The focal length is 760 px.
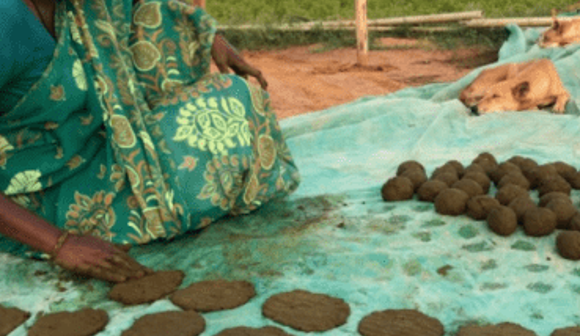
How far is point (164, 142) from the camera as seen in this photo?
267cm

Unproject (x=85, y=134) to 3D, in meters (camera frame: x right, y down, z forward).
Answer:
(-0.69, -0.12, 2.67)

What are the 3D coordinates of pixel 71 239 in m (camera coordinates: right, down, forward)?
(-0.65, 0.21, 2.34)

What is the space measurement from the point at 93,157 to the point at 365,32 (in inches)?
225

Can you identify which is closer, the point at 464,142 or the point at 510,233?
the point at 510,233

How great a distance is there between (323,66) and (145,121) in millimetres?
5658

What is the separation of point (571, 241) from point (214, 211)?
1.28 meters

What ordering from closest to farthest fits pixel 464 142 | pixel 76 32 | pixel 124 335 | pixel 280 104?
pixel 124 335
pixel 76 32
pixel 464 142
pixel 280 104

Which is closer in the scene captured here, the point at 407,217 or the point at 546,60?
the point at 407,217

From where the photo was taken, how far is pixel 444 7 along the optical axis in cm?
1357

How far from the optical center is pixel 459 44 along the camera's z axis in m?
8.64

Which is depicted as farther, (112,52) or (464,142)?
(464,142)

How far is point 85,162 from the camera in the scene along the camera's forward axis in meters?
2.70

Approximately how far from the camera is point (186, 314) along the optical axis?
7.44 ft

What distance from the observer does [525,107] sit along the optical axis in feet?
15.7

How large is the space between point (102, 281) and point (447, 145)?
241 cm

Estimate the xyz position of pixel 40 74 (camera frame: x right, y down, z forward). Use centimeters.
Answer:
(-78, -30, 248)

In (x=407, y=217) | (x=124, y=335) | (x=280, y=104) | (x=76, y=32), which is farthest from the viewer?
(x=280, y=104)

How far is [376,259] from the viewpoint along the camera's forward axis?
2576 millimetres

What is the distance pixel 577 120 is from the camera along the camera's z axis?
439 centimetres

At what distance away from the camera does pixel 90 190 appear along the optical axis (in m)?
2.69

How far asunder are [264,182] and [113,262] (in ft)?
2.40

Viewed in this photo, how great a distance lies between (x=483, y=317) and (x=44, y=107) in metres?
1.54
